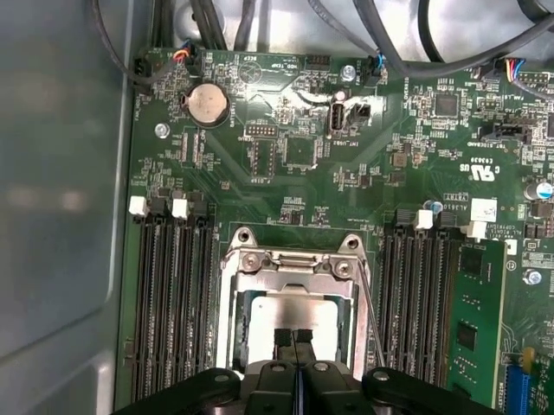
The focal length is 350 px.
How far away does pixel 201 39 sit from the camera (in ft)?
0.635

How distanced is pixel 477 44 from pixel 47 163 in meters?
0.219

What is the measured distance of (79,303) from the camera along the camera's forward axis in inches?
5.76

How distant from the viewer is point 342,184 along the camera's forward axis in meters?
0.177

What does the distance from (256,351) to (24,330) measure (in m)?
0.097

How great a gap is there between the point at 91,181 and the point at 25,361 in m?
0.073

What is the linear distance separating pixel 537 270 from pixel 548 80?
9.8 cm

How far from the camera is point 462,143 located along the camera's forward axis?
176 millimetres

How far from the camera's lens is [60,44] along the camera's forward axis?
0.124 m

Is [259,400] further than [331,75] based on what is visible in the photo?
No

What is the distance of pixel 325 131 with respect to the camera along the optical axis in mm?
177

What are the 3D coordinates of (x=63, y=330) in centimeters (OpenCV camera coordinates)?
(-8.5, 4.8, 13.7)

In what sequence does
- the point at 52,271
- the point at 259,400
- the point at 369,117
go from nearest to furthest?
the point at 259,400 < the point at 52,271 < the point at 369,117

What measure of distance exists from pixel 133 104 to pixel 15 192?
8.8cm

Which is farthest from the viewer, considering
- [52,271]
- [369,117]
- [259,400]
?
[369,117]

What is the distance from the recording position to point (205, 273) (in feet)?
0.578

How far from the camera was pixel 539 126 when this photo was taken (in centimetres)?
17.5

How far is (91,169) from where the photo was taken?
0.150 meters

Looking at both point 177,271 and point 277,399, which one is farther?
point 177,271

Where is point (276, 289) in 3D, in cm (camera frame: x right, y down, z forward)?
(0.1, 3.8, 17.0)

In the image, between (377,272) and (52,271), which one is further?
(377,272)

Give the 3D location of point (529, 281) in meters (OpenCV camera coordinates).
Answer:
(0.129, 0.036, 0.173)
